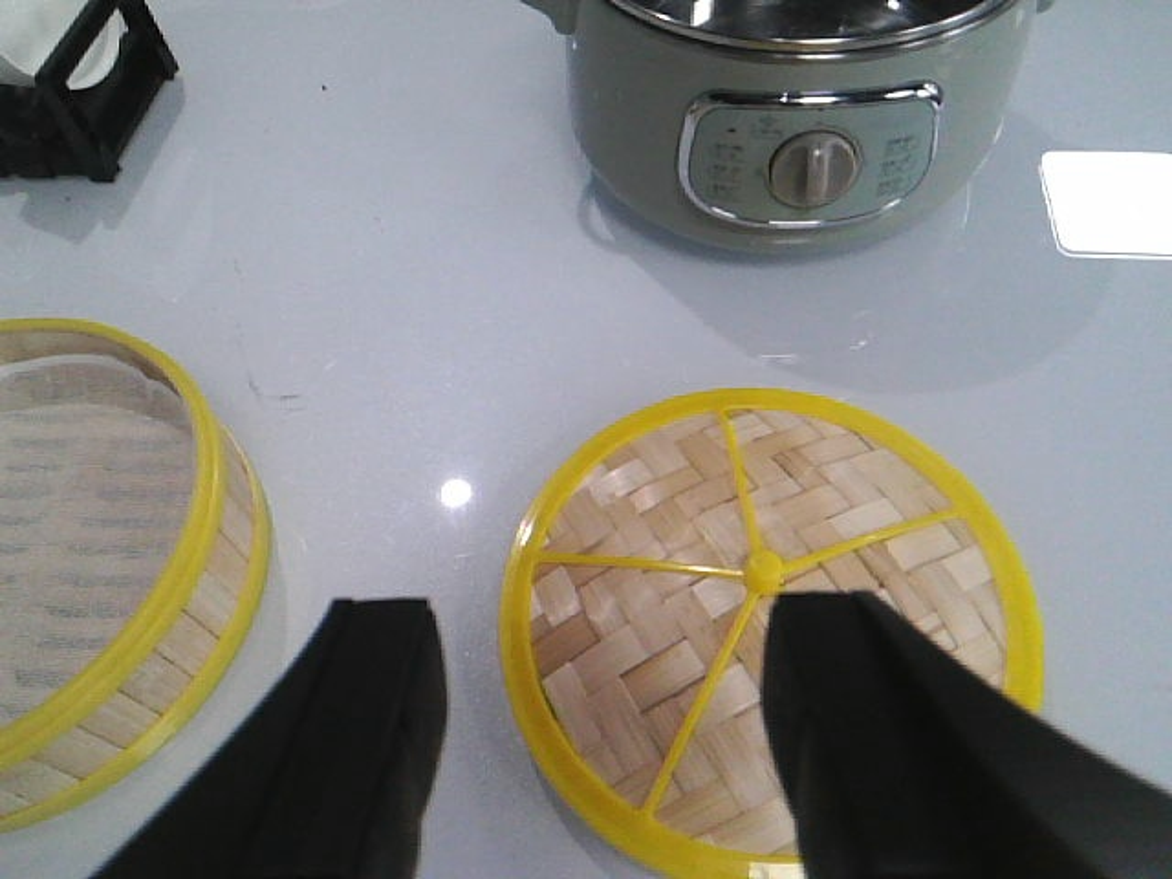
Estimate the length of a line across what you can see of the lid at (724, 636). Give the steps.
Real span ~ 22.2 cm
Edge pixels: (542, 768), (954, 471)
Apparent span = sqrt((954 - 542)**2 + (768 - 471)**2) = 508 px
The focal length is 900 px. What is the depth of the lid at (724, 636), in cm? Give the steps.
Depth = focal length * real span / apparent span = 900 * 22.2 / 508 = 39.3 cm
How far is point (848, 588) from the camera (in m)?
0.36
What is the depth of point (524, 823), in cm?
35.9
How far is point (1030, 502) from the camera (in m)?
0.42
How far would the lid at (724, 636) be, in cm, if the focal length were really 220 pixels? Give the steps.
Depth = focal length * real span / apparent span = 220 * 22.2 / 508 = 9.6 cm
